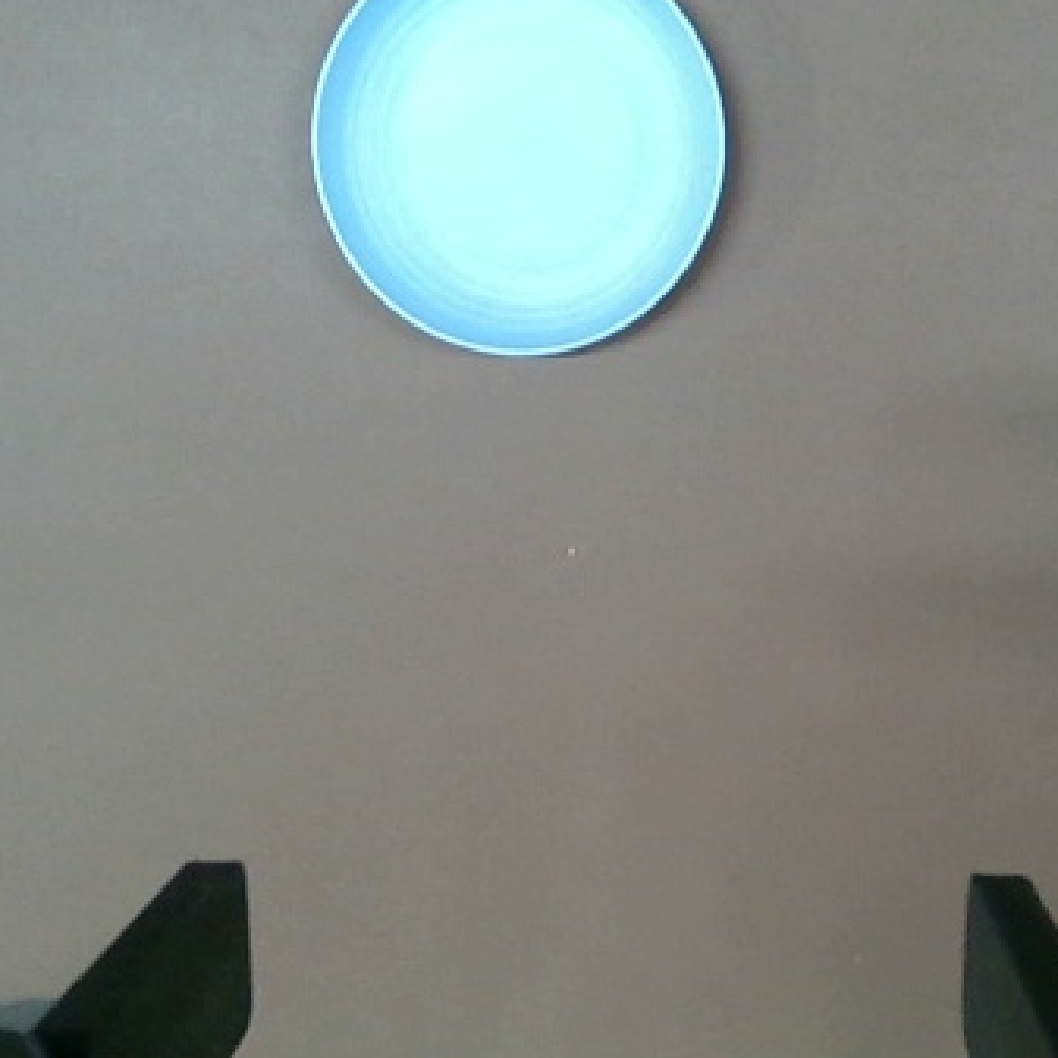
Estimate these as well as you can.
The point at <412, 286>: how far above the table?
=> 16 mm.
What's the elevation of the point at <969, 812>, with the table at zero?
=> 0 mm.
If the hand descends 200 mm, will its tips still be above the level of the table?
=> Yep.
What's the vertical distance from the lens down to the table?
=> 619 mm.
